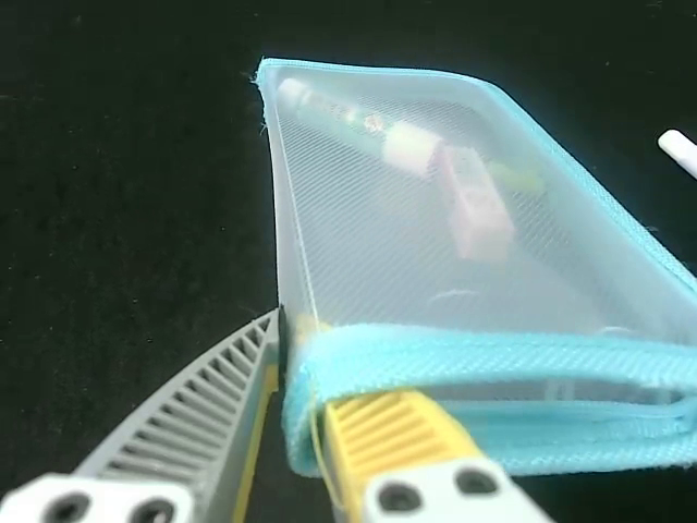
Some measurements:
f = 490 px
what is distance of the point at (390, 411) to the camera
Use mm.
Close to 90 mm.
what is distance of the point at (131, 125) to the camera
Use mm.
Close to 281 mm.
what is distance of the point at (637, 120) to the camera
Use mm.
Close to 284 mm.
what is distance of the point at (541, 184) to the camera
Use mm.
Close to 221 mm.
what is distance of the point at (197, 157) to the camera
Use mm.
Close to 274 mm.
